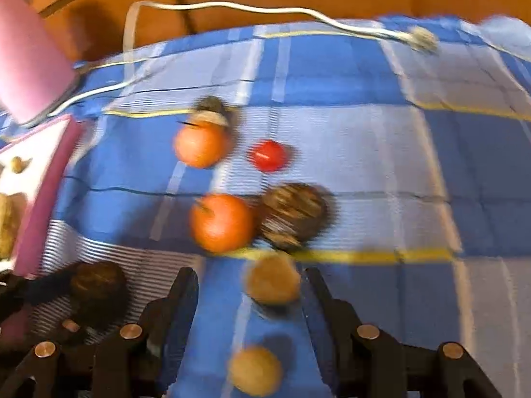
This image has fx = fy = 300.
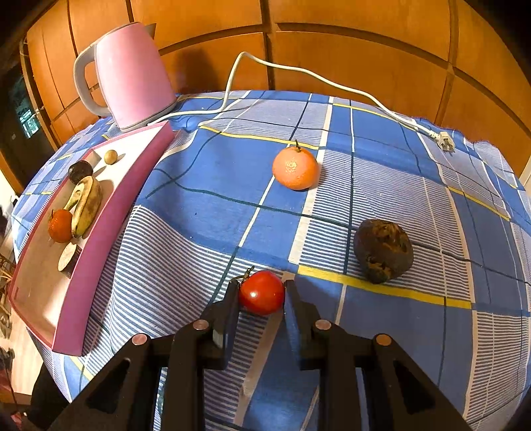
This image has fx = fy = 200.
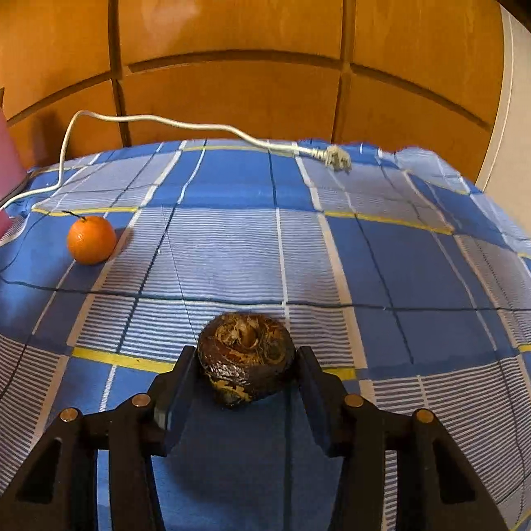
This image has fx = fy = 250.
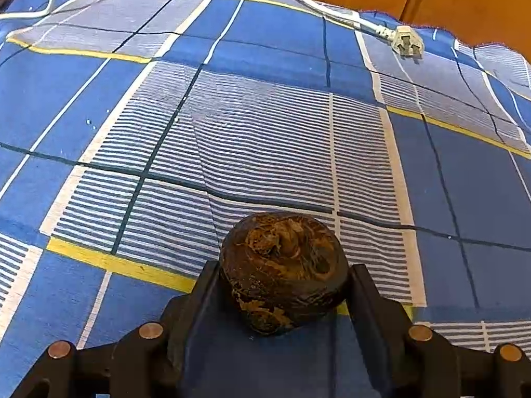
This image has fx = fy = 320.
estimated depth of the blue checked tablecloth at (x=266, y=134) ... 182 millimetres
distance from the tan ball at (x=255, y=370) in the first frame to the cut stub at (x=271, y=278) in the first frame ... 50 millimetres
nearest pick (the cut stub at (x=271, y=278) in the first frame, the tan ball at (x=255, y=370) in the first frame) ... the tan ball
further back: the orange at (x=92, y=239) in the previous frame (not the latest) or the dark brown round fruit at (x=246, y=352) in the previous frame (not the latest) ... the orange
